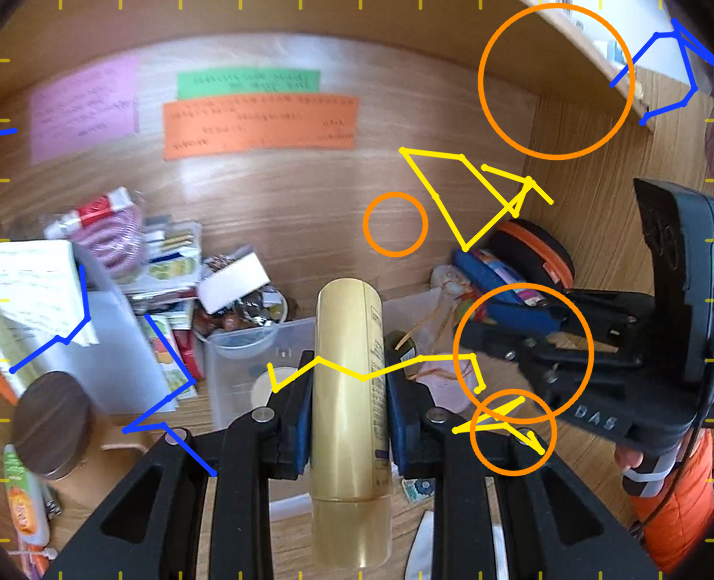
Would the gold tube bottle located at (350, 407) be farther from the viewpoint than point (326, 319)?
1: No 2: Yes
1
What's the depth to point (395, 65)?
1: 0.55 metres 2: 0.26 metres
2
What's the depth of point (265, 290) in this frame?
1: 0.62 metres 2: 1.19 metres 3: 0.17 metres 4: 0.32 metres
4
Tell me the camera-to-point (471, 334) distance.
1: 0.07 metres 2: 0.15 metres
2
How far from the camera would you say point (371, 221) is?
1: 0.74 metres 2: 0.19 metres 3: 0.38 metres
3
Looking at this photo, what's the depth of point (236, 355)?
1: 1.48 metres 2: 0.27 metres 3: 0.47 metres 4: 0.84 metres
2
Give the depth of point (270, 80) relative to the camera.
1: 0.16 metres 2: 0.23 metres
2
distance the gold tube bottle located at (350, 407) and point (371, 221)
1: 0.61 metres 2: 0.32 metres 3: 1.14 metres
2
